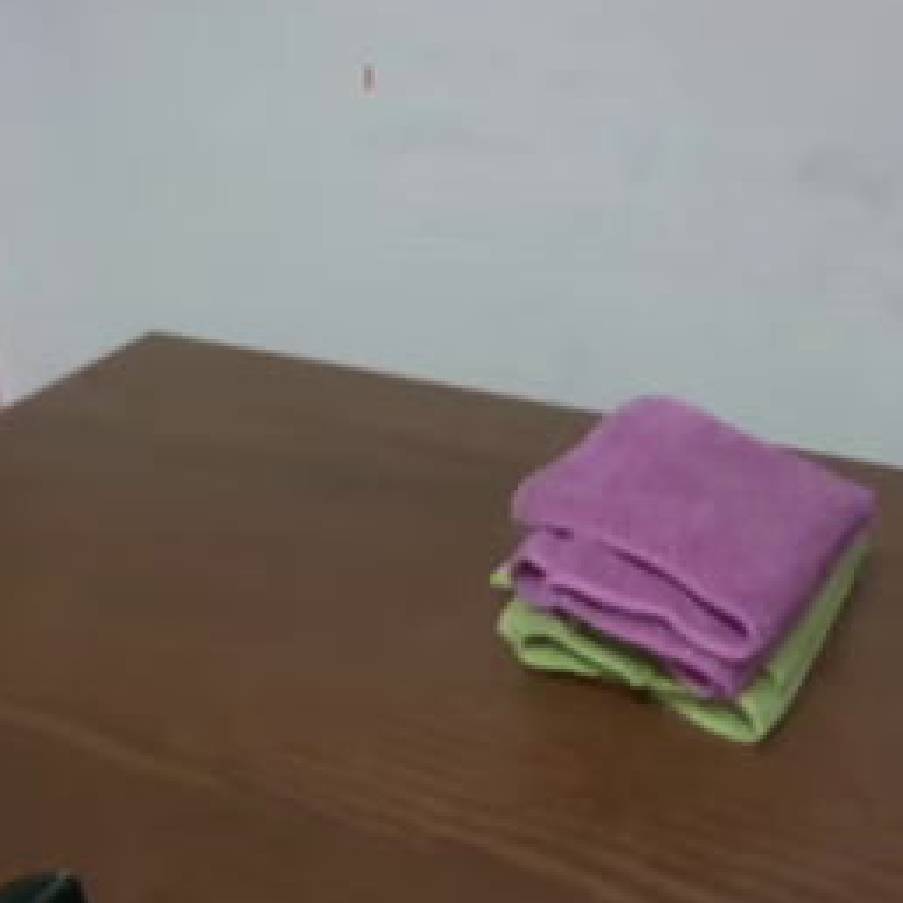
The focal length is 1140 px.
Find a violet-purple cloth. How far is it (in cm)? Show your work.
Pixel: (691, 526)
Edges: (546, 467), (803, 601)
Size in the image = sqrt((803 - 546)^2 + (601 - 467)^2) = 290 px
Real size: about 11.8 cm
Depth = focal length * real size / size in the image = 1140 * 11.8 / 290 = 46.4 cm
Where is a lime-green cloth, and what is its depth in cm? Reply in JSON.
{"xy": [558, 649], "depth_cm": 45.8}
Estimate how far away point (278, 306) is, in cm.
77.2
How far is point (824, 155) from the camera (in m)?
0.62
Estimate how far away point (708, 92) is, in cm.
62.2
